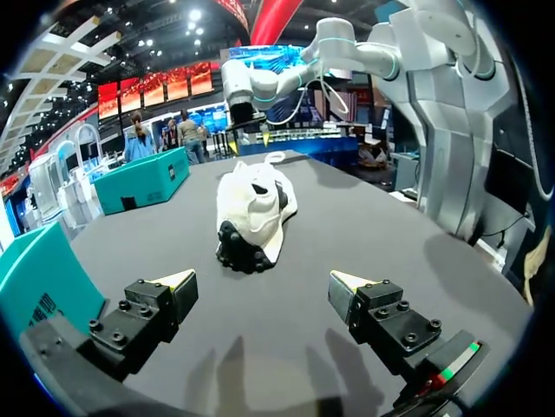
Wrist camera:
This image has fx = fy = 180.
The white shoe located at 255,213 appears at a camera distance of 217 millimetres.
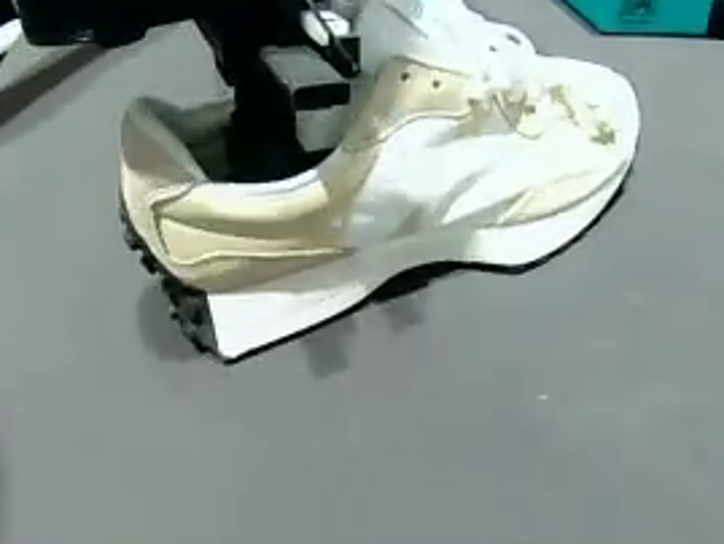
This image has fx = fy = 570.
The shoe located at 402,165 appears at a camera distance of 235 millimetres.
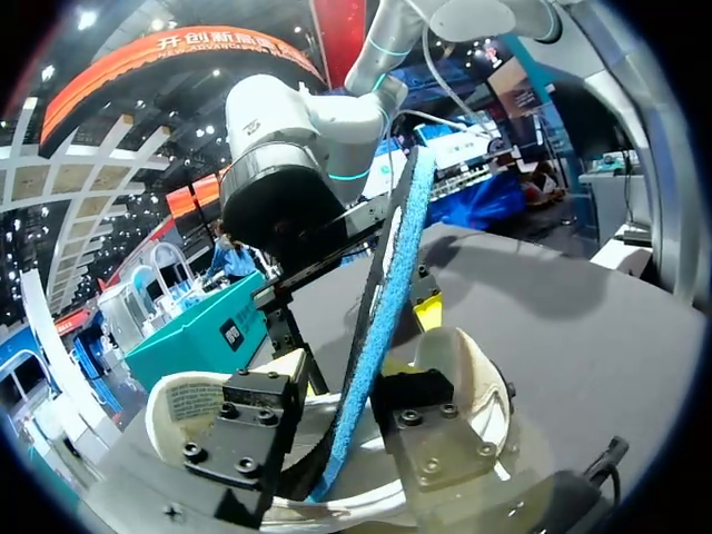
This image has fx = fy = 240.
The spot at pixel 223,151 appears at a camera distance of 5425 millimetres.
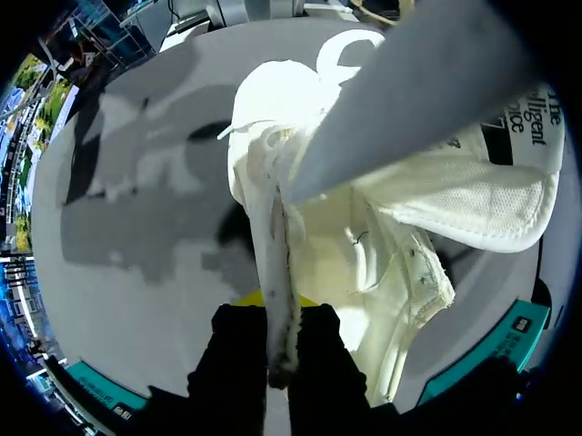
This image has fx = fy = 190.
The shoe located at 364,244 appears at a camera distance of 154 millimetres.
